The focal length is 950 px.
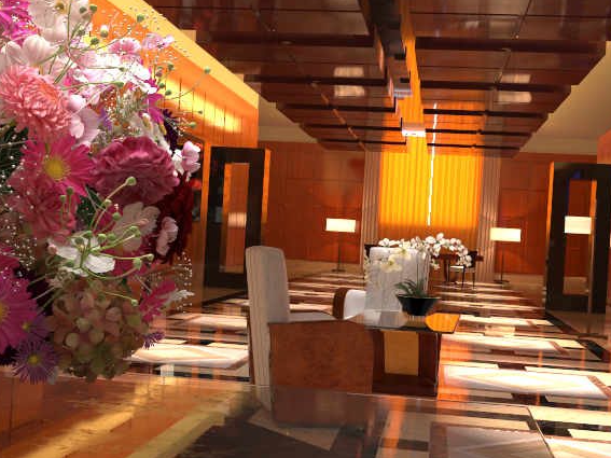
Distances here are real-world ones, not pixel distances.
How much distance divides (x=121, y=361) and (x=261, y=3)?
869 cm

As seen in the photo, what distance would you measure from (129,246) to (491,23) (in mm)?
9097

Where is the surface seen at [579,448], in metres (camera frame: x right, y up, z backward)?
(1.44, -1.16, -5.03)

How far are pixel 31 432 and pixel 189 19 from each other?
9.39 metres

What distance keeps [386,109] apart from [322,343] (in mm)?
12437

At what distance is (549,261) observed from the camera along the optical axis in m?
16.1

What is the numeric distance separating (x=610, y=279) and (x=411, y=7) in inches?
430

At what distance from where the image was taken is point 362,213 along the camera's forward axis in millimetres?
27947

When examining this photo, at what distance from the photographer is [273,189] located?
28506mm

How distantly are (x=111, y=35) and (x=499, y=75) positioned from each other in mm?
5133

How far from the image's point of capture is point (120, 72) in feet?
3.66

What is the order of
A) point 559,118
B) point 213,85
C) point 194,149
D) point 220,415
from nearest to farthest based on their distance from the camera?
point 194,149
point 220,415
point 213,85
point 559,118

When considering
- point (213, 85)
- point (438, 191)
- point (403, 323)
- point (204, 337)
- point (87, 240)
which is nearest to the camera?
point (87, 240)

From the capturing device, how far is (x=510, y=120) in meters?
17.1

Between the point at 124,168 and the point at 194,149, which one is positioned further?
the point at 194,149

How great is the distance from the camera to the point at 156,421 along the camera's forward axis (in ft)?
4.84

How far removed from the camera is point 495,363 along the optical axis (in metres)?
8.43

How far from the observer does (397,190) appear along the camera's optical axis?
27.9 m

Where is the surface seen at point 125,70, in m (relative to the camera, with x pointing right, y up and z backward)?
(-0.21, 0.18, -1.10)

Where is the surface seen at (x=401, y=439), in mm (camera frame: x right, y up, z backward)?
(147, -321, -1457)

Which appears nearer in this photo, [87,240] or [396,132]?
[87,240]

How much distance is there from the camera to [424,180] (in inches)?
1095

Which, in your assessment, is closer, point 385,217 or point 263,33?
point 263,33
